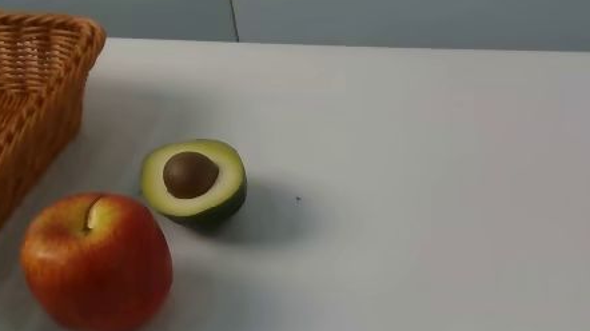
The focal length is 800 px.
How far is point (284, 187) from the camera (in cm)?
55.2
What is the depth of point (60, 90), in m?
0.540
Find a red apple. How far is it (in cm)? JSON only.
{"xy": [98, 263], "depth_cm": 42.7}
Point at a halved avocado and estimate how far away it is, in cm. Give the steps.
Location: (194, 180)
Edges: (142, 185), (246, 185)
Apparent size = 246 - 142 = 104 px
Physical size ≈ 6.9 cm
Depth = focal length × physical size / apparent size = 800 × 6.9 / 104 = 53.1 cm
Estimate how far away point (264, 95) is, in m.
0.623
